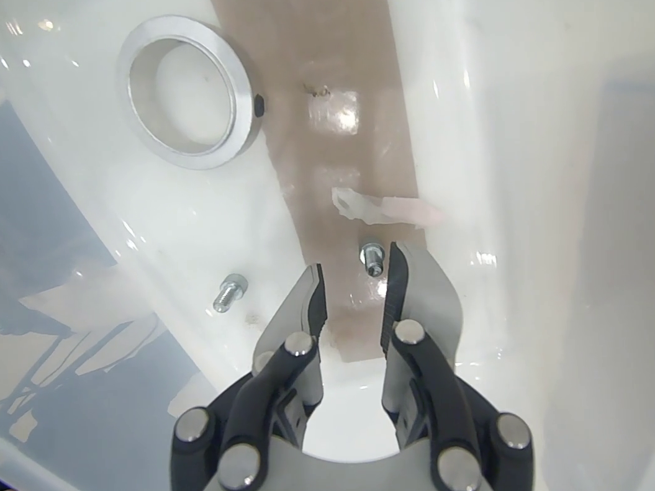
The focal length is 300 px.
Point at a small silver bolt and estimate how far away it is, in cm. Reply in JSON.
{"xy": [370, 258], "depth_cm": 14.4}
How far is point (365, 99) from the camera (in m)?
0.113
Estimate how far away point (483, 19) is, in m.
0.099
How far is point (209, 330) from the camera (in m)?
0.175
